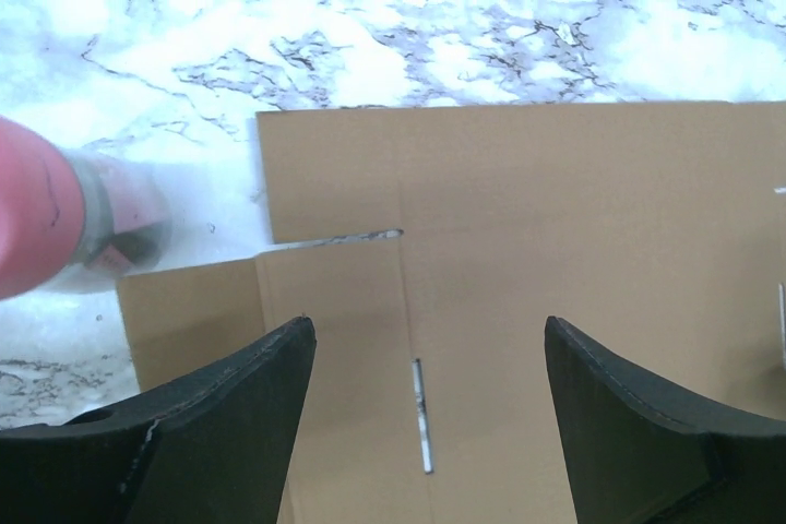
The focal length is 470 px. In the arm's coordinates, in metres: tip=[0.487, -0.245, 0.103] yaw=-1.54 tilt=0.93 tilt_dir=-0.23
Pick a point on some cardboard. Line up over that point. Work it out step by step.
Cardboard: pixel (595, 213)
Spot straight below the gripper: (378, 309)
Offset right in the picture ~ 0.122 m
Offset up in the picture ~ 0.050 m
Picture right, in the arm's axes = (cos(yaw), sin(yaw)) = (cos(-1.54), sin(-1.54)) = (0.031, -1.000)
Picture up, in the arm's axes = (-sin(yaw), cos(yaw)) = (1.000, 0.031)
Move = offset right * picture right + offset up * picture up = 0.122 * (0.031, -1.000) + 0.050 * (1.000, 0.031) = (0.054, -0.120) m
Target = tip + move = (0.487, -0.245) + (0.054, -0.120) = (0.541, -0.365) m
Length of the move = sqrt(0.054**2 + (-0.120)**2) = 0.132 m
Lined up before the move (within 0.02 m)? 0.132 >= 0.02, so no
